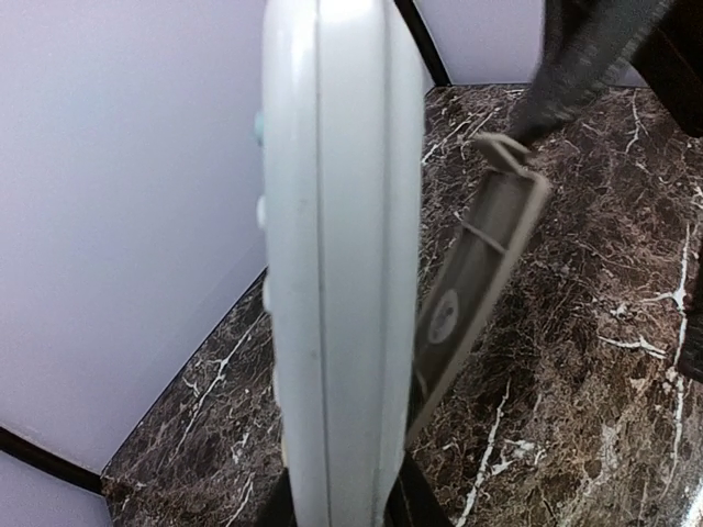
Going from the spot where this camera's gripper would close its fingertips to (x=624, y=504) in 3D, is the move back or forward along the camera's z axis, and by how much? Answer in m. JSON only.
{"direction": "forward", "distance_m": 0.102}

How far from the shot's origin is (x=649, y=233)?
1.059 ft

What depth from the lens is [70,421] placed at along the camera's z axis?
517 mm

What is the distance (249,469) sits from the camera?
15.82 inches

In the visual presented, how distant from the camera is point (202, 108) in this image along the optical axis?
55.5 cm

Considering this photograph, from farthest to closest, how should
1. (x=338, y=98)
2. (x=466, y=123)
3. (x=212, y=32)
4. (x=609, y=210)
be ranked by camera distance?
(x=466, y=123), (x=212, y=32), (x=609, y=210), (x=338, y=98)

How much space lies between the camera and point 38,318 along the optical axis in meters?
0.460

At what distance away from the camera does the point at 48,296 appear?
0.466 meters

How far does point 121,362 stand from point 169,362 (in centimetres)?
9.2

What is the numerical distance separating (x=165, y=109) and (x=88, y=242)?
241 millimetres

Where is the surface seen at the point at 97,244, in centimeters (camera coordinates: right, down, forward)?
(-38.3, -3.3, 50.2)

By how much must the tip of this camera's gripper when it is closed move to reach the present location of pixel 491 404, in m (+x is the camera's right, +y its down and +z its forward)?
(0.137, 0.077, 0.226)

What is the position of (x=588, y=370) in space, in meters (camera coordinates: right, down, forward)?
(0.224, 0.096, 0.285)

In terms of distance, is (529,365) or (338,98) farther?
(529,365)

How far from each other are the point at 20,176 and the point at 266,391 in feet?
1.581

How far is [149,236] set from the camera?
556 millimetres

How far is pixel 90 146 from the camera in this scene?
1.511 feet

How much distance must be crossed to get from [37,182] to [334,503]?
23.71 inches

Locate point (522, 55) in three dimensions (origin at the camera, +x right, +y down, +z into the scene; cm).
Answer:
(38.8, -45.2, 66.3)

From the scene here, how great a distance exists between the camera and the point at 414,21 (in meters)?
0.758

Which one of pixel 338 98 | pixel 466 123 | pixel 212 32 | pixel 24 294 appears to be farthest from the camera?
pixel 466 123

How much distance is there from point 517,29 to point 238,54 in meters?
0.561

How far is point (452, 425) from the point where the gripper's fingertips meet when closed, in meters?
0.273

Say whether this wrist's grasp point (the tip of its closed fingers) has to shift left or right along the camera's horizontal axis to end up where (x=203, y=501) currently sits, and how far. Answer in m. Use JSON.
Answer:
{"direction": "left", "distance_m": 0.181}

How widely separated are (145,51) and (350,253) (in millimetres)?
623

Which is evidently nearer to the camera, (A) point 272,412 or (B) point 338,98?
(B) point 338,98

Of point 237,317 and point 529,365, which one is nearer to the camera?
point 529,365
